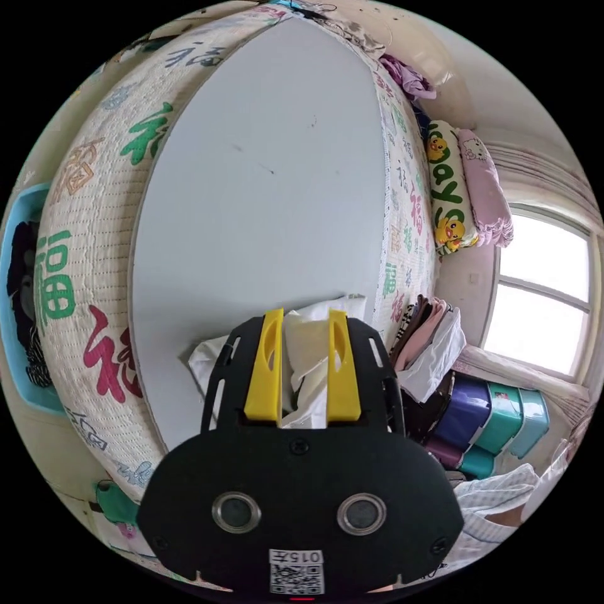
- Which object lies further away from the lens, the spot at (200, 316) or the spot at (265, 224)?
1) the spot at (200, 316)
2) the spot at (265, 224)
- 2
- Which object lies further away from the lens, the spot at (174, 243) or the spot at (414, 204)?
1) the spot at (414, 204)
2) the spot at (174, 243)
- 1
- the camera and the spot at (155, 393) less than 7 centimeters apart?
1) Yes
2) No
- 2
- Range to the spot at (240, 184)?
1) 31.7 centimeters
2) 16.1 centimeters
3) 62.5 centimeters
- 2
- Please determine how far apart the spot at (414, 204) and the spot at (155, 393) are.
1) 134.5 centimeters
2) 93.4 centimeters
- 2
- i need the depth for the spot at (160, 352)
1) 14.1 centimeters
2) 27.9 centimeters
- 1
